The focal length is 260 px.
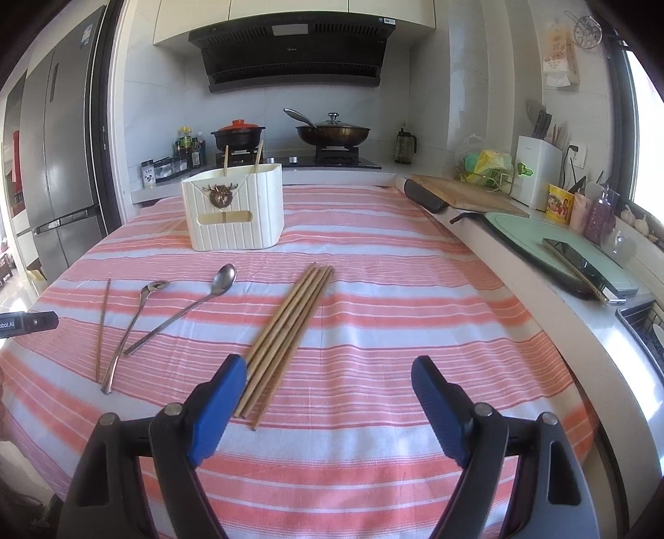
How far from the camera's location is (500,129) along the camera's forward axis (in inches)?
26.12

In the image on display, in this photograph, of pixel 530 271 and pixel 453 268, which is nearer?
pixel 530 271

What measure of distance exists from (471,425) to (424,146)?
1.228 metres

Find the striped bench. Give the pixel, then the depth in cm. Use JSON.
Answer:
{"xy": [374, 456], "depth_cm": 14.1}

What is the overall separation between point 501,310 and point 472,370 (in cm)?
12.1

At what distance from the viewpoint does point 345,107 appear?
1110mm

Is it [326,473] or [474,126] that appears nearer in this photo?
[326,473]

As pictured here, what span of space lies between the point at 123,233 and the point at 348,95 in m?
1.231

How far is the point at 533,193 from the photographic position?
593mm

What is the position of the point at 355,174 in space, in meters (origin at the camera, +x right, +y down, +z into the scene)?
(0.093, -0.375, 0.793)

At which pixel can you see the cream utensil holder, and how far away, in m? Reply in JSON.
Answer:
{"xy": [235, 207], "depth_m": 0.361}

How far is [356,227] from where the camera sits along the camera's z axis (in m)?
0.476

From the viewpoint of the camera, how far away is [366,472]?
13.0 cm

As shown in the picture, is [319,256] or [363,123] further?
[363,123]

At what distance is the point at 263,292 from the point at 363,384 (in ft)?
0.555

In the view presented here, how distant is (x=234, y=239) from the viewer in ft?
1.280

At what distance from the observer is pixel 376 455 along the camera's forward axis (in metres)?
0.142

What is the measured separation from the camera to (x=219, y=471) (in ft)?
0.409

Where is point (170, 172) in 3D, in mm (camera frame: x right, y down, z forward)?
(-693, -506, 889)
